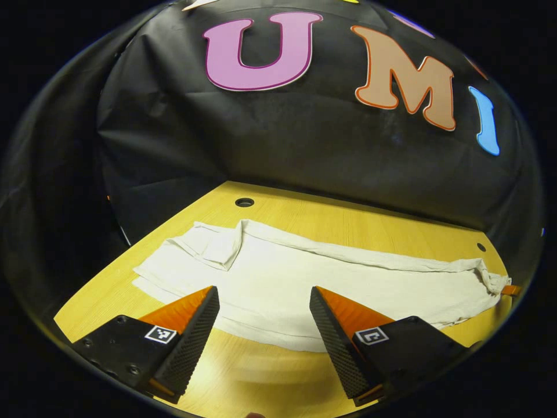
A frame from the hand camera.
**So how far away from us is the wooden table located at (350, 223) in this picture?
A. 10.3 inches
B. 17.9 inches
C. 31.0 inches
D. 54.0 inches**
B

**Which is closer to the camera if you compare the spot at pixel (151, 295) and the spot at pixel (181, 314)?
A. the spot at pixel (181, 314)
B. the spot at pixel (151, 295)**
A

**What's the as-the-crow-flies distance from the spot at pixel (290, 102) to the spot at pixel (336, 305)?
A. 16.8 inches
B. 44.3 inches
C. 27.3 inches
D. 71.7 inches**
A

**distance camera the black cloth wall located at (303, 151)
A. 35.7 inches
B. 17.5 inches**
B

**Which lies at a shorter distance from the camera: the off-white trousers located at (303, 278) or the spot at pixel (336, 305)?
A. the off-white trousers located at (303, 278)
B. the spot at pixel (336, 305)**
B

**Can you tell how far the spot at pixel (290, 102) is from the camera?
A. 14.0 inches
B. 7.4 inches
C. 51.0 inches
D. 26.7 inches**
A

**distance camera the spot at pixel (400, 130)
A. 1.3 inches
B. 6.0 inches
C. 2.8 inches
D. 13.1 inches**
D

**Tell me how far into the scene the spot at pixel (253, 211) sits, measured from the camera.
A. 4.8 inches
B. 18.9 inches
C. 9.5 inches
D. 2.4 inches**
B

